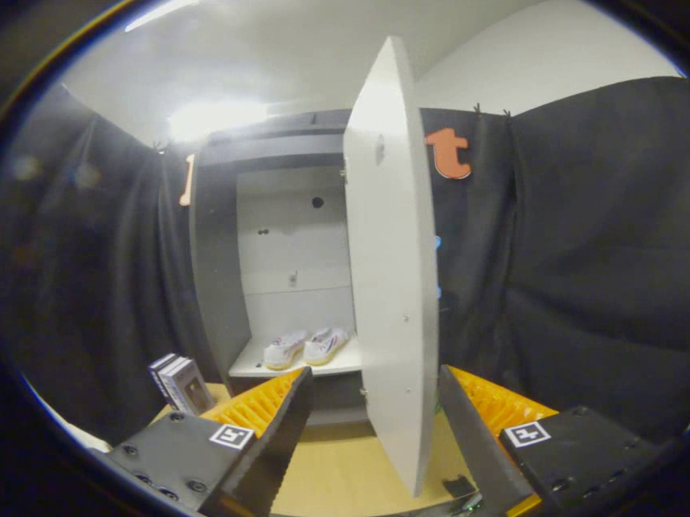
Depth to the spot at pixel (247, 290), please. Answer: 78.6 cm.
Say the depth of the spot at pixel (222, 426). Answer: 7.0 cm.
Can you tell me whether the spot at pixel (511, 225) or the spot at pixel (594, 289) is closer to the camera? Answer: The spot at pixel (594, 289).
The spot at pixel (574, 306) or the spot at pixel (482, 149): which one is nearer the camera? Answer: The spot at pixel (574, 306).
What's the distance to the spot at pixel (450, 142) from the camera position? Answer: 90.1 cm.
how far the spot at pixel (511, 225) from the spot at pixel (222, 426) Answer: 114.2 cm.
